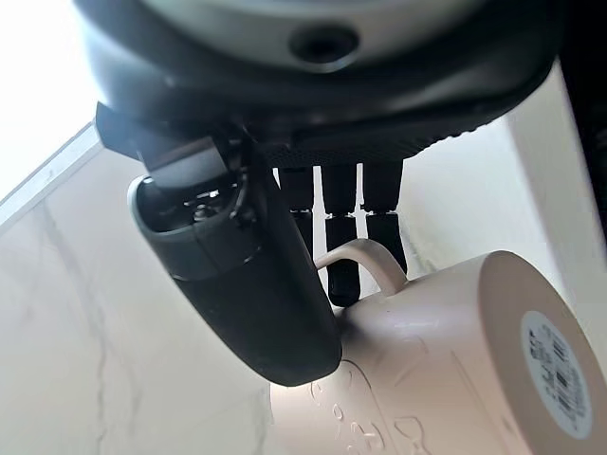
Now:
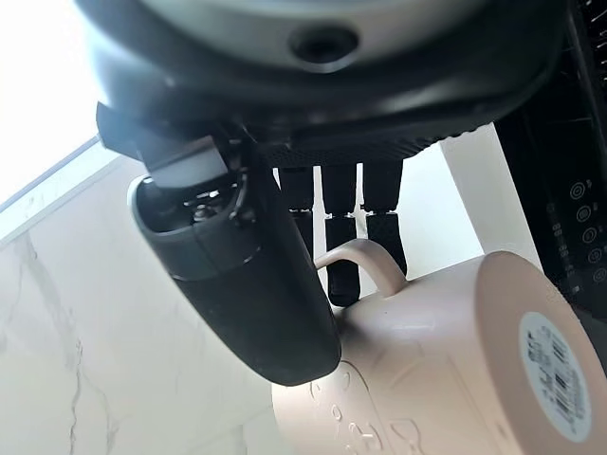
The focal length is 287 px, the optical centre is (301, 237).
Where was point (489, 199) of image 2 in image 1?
hidden
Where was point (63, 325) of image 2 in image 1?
[84, 293]
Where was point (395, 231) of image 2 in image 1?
on the gripper
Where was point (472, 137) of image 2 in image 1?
hidden
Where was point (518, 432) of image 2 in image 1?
moved
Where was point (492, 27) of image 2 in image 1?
on the gripper
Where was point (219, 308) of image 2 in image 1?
on the gripper
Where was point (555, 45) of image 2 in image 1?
on the gripper
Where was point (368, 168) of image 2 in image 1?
on the gripper
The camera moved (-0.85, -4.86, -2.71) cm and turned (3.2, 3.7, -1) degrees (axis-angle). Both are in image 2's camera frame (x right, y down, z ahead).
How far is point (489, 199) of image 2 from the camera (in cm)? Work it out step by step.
In image 1: hidden, so can't triangulate
Depth by eye ≈ 22.3 cm
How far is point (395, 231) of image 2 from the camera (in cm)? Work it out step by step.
In image 1: it moves with the camera, so can't triangulate
Depth by eye ≈ 13.5 cm
